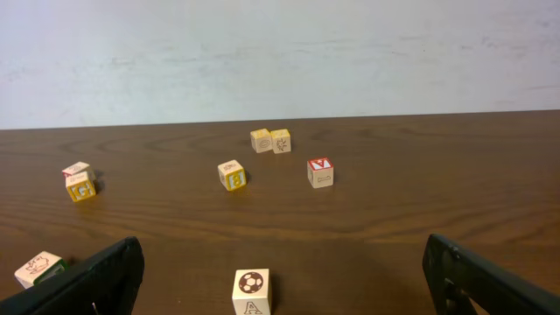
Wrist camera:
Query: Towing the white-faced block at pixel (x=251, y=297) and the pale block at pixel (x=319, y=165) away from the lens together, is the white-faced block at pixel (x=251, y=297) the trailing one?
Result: Yes
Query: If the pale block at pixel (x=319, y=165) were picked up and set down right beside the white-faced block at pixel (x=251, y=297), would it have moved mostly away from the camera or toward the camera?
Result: Toward the camera
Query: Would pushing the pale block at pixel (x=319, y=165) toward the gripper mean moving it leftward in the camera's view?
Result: Yes
